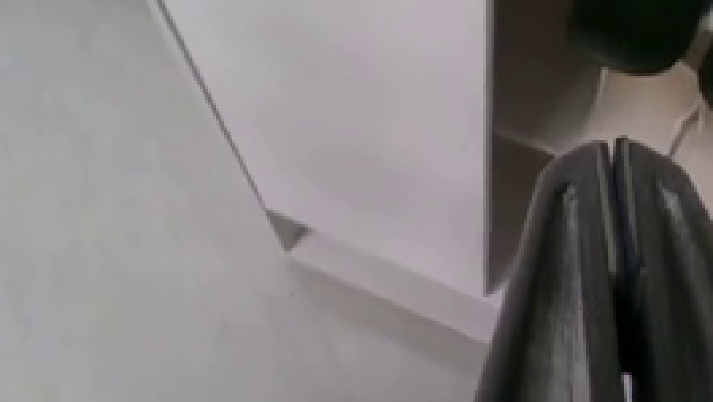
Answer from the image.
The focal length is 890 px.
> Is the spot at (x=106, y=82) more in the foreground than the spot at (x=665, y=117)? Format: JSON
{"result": false}
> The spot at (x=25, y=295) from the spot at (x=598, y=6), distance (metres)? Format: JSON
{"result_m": 0.90}
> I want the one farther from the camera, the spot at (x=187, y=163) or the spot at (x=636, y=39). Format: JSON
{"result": "spot at (x=187, y=163)"}
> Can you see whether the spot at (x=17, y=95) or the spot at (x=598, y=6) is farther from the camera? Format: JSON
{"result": "spot at (x=17, y=95)"}
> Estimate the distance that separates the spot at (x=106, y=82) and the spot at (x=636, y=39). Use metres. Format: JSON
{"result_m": 0.93}
